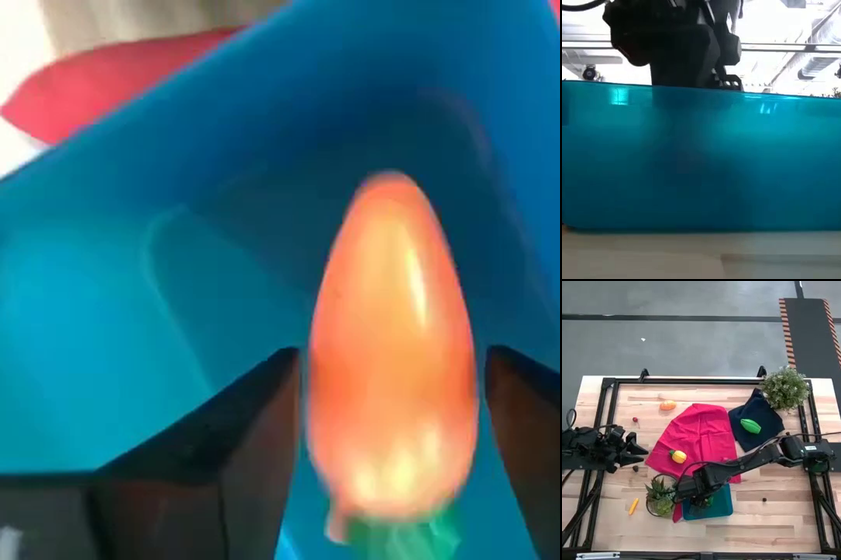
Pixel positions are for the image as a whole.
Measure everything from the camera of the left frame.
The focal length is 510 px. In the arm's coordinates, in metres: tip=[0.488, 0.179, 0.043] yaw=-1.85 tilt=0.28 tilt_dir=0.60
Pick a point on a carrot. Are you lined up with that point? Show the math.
Carrot: pixel (393, 351)
Going straight down, the gripper lands at: (399, 366)
Gap right in the image ≈ 0.000 m
Gap up in the image ≈ 0.007 m
Image right, in the arm's axes = (cos(yaw), sin(yaw)) = (cos(-1.85), sin(-1.85)) = (-0.276, -0.961)
Image up, in the arm's axes = (-sin(yaw), cos(yaw)) = (0.961, -0.276)
Move = gap right × image right + gap up × image up = 0.000 × (-0.276, -0.961) + 0.007 × (0.961, -0.276) = (0.007, -0.002) m
Target = tip + move = (0.488, 0.179) + (0.007, -0.002) = (0.495, 0.177) m
Distance to move = √(0.007² + (-0.002)²) = 0.007 m
Lined up (within 0.02 m)? 0.007 < 0.02, so yes
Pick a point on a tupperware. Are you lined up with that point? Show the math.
Tupperware: pixel (78, 296)
Going straight down, the gripper lands at: (399, 366)
Gap right in the image ≈ -0.085 m
Gap up in the image ≈ 0.010 m
Image right, in the arm's axes = (cos(yaw), sin(yaw)) = (cos(-1.85), sin(-1.85)) = (-0.276, -0.961)
Image up, in the arm's axes = (-sin(yaw), cos(yaw)) = (0.961, -0.276)
Move = gap right × image right + gap up × image up = -0.085 × (-0.276, -0.961) + 0.010 × (0.961, -0.276) = (0.033, 0.079) m
Target = tip + move = (0.488, 0.179) + (0.033, 0.079) = (0.521, 0.258) m
Distance to move = √(0.033² + 0.079²) = 0.086 m
Lined up (within 0.02 m)? 0.086 ≥ 0.02, so no
